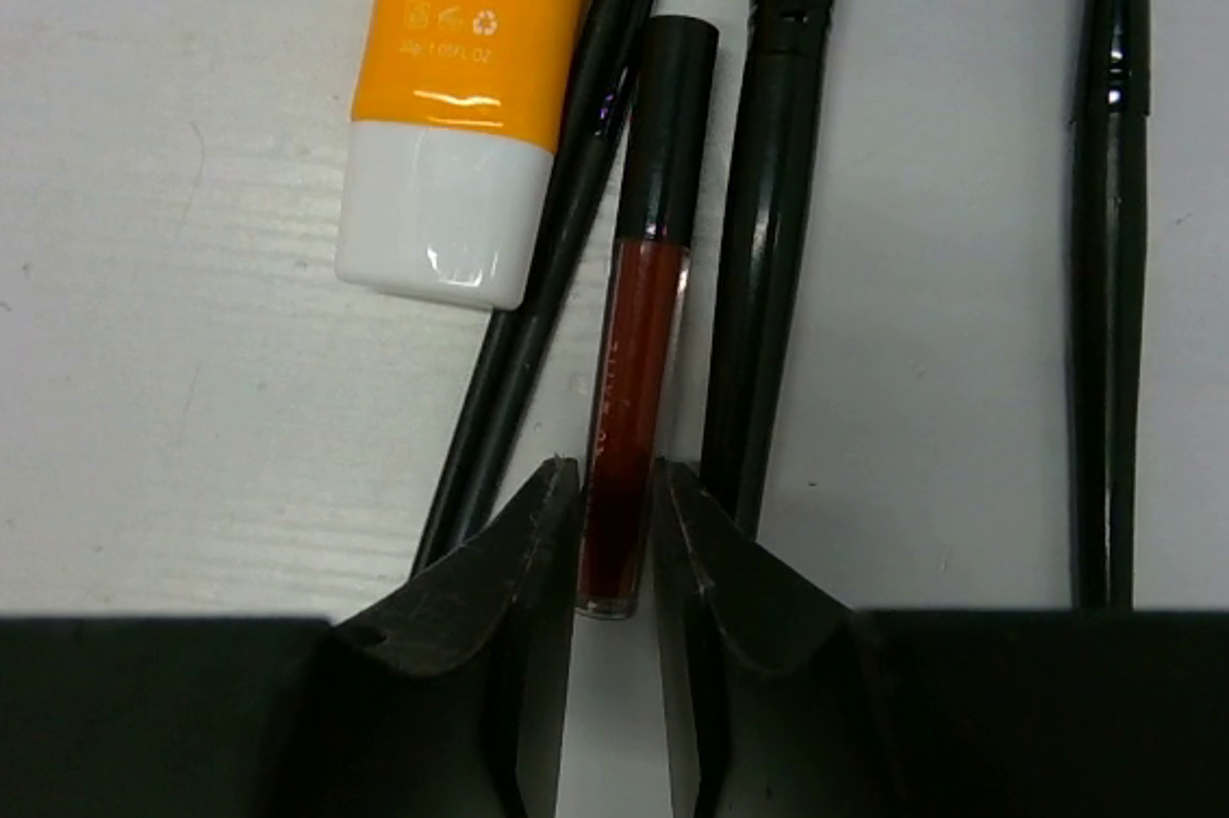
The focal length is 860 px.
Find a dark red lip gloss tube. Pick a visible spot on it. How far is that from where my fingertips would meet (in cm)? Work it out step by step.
Where the fingertips would meet: at (613, 481), depth ≈ 14.9 cm
Dark red lip gloss tube: at (656, 202), depth ≈ 14.3 cm
Forward = object depth − fingertip depth = 14.3 − 14.9 = -0.6 cm
Right of the fingertips ≈ 0.7 cm
Down from the fingertips ≈ -4.7 cm
Straight-line distance = √(forward² + right² + down²) = √((-0.6)² + 0.7² + (-4.7)²) = 4.8 cm
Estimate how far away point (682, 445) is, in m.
0.155
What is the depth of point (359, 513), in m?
0.159
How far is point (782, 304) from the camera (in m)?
0.145
